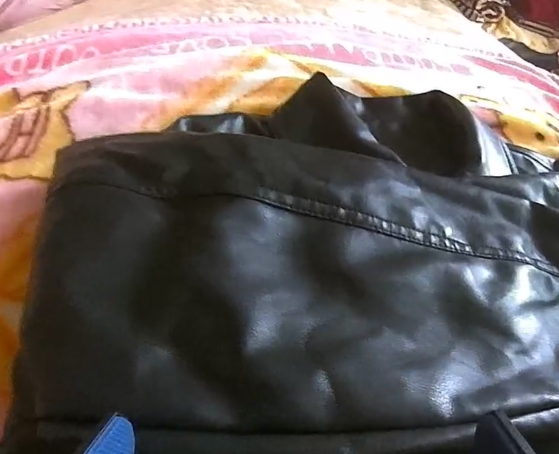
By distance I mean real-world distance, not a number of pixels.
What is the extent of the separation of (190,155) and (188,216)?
0.04m

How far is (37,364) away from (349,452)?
10.8 cm

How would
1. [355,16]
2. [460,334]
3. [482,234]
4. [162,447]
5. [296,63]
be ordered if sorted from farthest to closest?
[355,16] > [296,63] > [482,234] > [460,334] > [162,447]

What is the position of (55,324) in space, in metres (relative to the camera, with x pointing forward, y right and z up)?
(0.132, -0.080, -0.031)

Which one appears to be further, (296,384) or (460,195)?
(460,195)

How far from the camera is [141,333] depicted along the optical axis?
0.14m

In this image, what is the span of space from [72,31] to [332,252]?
50.8 centimetres

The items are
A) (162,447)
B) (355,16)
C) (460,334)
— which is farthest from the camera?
(355,16)

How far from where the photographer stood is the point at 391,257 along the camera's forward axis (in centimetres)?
17.4

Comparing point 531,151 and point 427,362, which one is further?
point 531,151

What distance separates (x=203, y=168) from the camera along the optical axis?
192 mm

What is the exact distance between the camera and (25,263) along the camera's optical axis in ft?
0.64

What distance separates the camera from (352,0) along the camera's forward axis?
2.627 feet

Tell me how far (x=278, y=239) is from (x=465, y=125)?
0.669ft

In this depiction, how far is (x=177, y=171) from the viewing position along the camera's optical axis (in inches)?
7.49

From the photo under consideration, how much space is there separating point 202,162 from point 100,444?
138 mm

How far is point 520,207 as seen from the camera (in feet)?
0.73

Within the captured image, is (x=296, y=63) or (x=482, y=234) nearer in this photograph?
(x=482, y=234)

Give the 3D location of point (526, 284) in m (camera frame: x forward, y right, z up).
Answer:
(0.182, 0.121, -0.024)

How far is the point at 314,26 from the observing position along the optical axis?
536 mm

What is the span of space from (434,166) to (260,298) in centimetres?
18.1

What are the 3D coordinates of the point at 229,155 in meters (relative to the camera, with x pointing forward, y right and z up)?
(0.200, -0.023, 0.035)

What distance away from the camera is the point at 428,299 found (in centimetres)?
16.2
